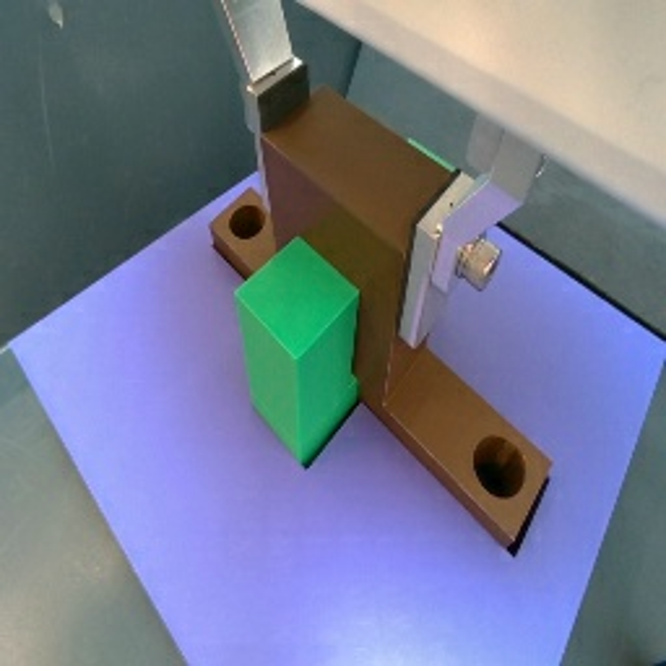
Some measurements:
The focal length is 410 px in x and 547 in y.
Question: If you measured straight from the spot located at [303, 339] to the point at [186, 349] with a ruler, what would you get?
Answer: roughly 0.083 m

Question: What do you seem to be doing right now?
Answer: You seem to be gripping a brown part with your two metal fingers, either to pick it up or to set it down.

Question: Find the distance between the point at [256, 388] and the camera.
Answer: roughly 0.163 m

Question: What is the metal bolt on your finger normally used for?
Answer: Fastening parts together

Question: Is the point at [573, 370] located more distant from the camera compared to the point at [180, 584]?
Answer: yes

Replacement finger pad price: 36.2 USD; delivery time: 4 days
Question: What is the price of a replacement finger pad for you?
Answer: 36.2 USD

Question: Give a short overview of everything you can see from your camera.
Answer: Two metal gripper fingers hold the raised middle of a brown part that has a round hole near each end. A green, box-shaped piece stands upright against its near side, and a bit of green shows behind it. Everything sits over a bluish-purple sheet on a dark grey-green surface.

Question: Tell me the distance between the camera and the spot located at [303, 339].
Answer: roughly 0.129 m

